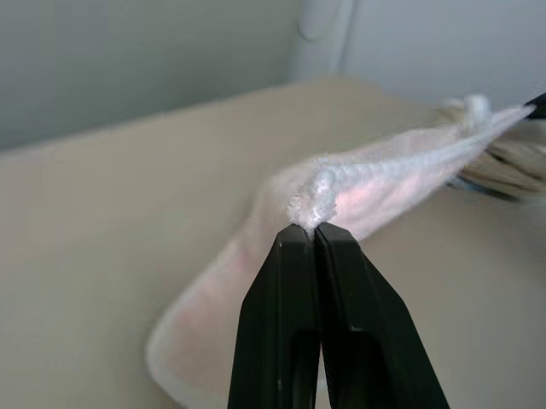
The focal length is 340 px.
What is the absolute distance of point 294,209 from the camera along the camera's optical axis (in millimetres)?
97

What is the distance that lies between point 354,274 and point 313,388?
2.3 cm

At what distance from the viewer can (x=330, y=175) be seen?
10.9 cm

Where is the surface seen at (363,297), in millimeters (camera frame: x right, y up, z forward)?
(17, -18, 64)

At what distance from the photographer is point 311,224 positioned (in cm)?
9.1

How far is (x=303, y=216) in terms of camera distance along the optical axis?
9.3cm

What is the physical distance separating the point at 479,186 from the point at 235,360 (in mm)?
489

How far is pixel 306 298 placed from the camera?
64 mm

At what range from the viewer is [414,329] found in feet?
0.203

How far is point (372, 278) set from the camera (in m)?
0.069

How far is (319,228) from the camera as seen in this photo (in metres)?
0.089

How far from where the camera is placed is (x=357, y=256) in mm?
74

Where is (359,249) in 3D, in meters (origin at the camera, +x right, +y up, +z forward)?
(0.020, -0.010, 0.077)

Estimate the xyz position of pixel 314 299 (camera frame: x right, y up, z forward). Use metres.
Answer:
(0.008, -0.018, 0.064)
